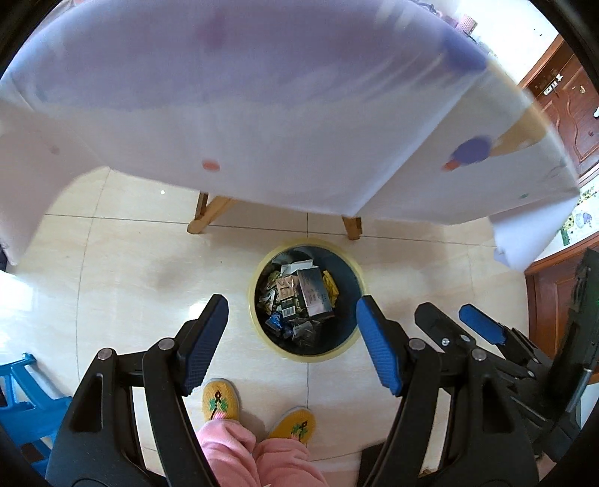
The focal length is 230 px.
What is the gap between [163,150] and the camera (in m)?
0.12

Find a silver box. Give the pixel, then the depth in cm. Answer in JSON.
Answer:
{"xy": [314, 292], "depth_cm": 50.1}

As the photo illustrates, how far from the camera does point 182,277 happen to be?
0.60 meters

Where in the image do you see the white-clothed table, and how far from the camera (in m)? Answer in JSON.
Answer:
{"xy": [262, 131], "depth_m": 0.107}

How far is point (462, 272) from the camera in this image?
793 mm

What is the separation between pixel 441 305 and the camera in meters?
0.72

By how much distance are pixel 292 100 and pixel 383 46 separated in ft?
0.15

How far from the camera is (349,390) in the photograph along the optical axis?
57.7 cm

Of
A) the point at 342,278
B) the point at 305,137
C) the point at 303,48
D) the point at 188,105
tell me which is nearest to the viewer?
the point at 303,48

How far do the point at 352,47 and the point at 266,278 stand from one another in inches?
20.24

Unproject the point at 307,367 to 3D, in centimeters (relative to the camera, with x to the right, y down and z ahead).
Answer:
(4.0, 37.7, 58.6)

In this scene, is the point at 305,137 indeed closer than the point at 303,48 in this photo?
No

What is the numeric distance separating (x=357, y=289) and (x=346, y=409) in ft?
1.44

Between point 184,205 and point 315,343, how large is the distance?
0.56m

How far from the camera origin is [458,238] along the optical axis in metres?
0.84

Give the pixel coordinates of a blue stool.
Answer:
[22, 393]

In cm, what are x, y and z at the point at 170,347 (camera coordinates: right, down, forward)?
(-4.9, 4.4, 7.5)

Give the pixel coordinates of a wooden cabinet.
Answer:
(561,94)

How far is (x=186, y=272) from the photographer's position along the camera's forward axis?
0.61 meters

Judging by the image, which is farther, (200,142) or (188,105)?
(200,142)

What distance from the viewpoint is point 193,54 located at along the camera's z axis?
62mm
